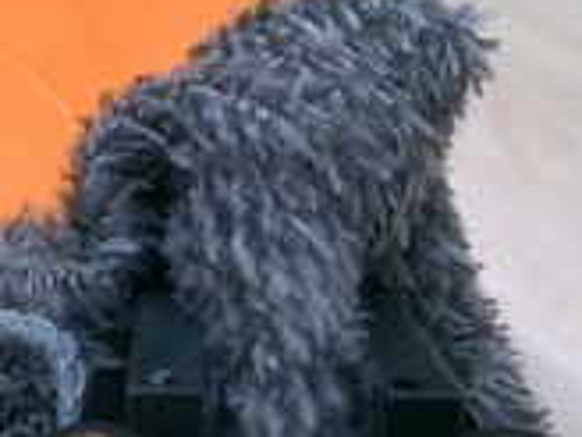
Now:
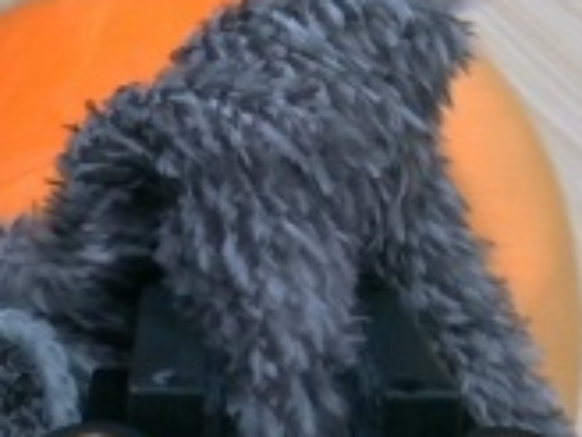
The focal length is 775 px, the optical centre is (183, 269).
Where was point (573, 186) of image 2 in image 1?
[517, 49]
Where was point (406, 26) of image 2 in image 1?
moved
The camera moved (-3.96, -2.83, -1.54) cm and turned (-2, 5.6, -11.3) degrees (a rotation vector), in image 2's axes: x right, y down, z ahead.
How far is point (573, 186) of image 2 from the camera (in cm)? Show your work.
Same point in image 1: (517, 49)
Lens distortion: small
With the camera's turn undone = (517, 49) rotated by (2, -5.6, 11.3) degrees = (471, 89)
Shift in x = 471 − 573 = -102 px
Pixels from centre = 471 − 183 = 288 px
Depth = (focal length × move right − pixels from centre × move ahead) / shift = (775 × (-3.96) − 288 × (-1.54)) / (-102) = (-3069 − (-443.52)) / (-102) = -2625.48 / (-102) = 25.7 cm
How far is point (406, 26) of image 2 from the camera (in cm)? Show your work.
Same point in image 1: it moved, so can't triangulate
Depth by eye ≈ 8.3 cm
